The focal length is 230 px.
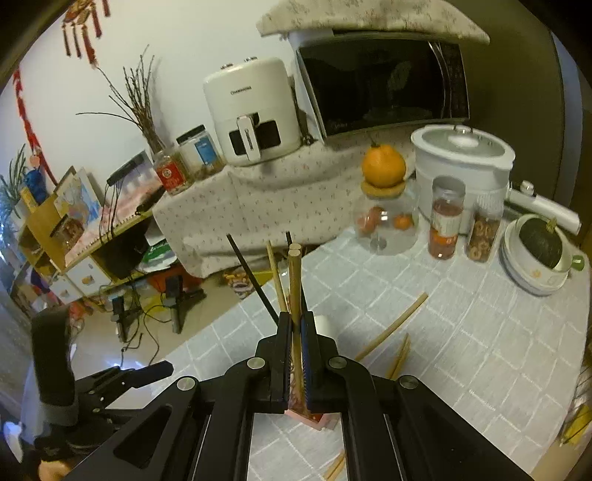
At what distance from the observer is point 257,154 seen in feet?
1.648

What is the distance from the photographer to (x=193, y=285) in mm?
889

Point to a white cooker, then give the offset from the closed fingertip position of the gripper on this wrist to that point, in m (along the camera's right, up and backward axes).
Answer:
(462,154), offset (0.279, 0.215, -0.151)

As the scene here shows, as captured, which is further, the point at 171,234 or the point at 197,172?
the point at 171,234

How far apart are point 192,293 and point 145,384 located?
2.370ft

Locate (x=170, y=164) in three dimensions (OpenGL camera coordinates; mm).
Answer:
(-370, 277, -546)

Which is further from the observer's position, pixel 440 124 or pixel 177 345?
pixel 177 345

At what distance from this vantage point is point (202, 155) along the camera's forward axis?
0.563 meters

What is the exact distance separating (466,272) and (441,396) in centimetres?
22.8

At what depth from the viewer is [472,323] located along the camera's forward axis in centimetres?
26.9

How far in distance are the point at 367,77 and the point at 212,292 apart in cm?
90.7

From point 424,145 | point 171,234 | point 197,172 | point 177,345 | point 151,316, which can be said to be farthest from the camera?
point 151,316

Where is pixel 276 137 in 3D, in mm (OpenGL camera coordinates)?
(-54, 318, -530)

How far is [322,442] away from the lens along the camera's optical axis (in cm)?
22.8

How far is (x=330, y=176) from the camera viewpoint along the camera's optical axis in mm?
597

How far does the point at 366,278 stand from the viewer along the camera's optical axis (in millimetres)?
399

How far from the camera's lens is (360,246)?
18.12 inches

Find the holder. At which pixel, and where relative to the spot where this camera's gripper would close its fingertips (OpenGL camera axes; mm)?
[314, 418], offset (15, -117, -52)

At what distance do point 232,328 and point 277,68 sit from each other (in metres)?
0.629
